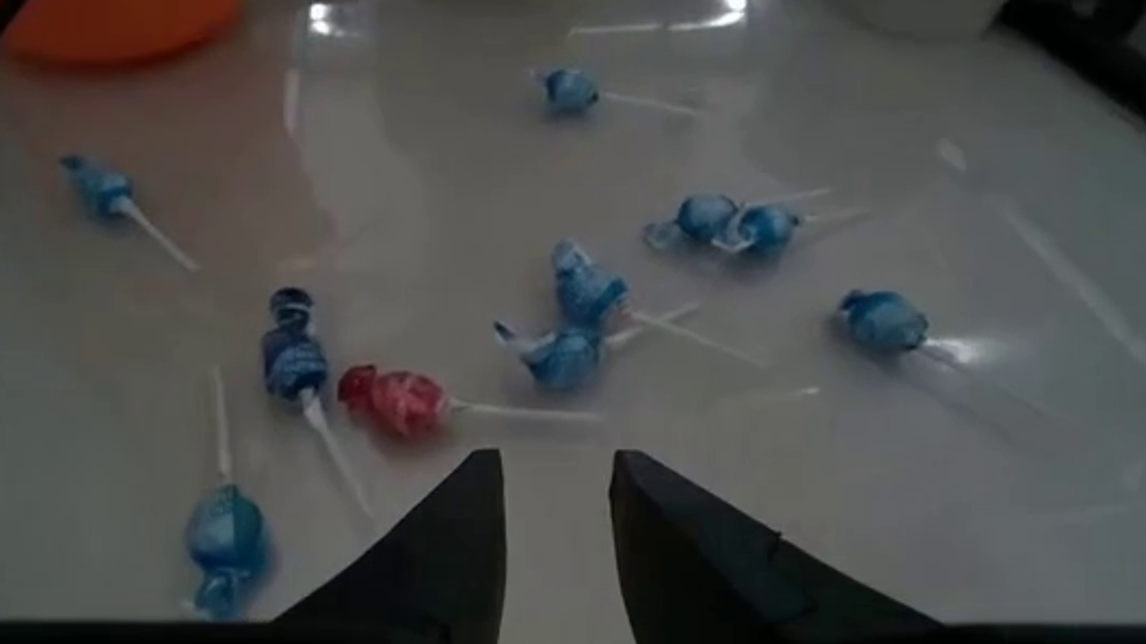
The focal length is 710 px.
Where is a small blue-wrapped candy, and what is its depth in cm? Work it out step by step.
Pixel: (887, 325)
Edges: (882, 353), (885, 292)
Apparent size = sqrt((885 - 882)^2 + (353 - 292)^2) = 61 px
Physical size: about 2.1 cm
Depth = focal length * physical size / apparent size = 710 * 2.1 / 61 = 24.4 cm
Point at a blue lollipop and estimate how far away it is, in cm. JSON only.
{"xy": [104, 184], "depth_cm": 27.3}
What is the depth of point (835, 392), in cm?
24.1
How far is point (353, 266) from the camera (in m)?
0.271
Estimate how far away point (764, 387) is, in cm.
24.1
